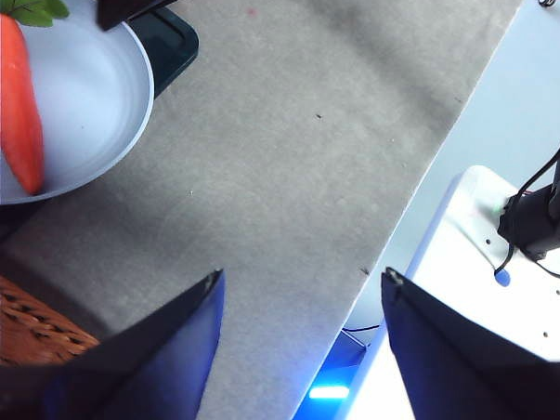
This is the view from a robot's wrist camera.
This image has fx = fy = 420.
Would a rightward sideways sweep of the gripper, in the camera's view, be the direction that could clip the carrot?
no
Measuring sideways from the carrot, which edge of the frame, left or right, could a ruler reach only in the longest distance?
right
